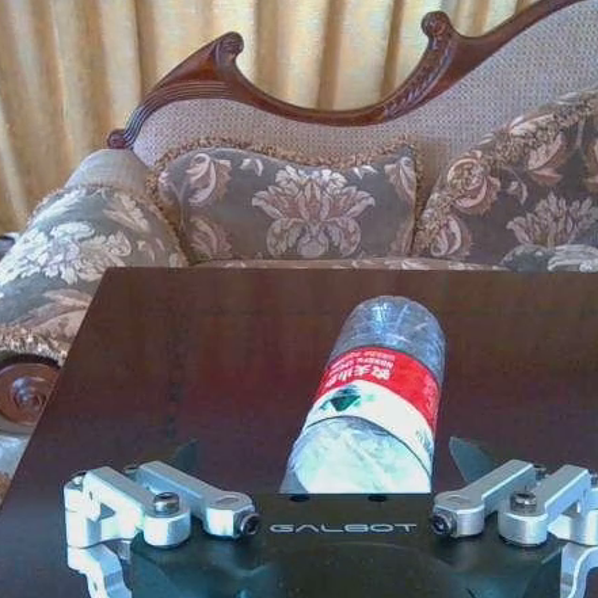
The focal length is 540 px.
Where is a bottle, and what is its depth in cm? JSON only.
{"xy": [368, 435], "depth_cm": 22.6}
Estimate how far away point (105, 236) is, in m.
1.031
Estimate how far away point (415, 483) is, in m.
0.222
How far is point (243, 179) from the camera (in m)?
1.304
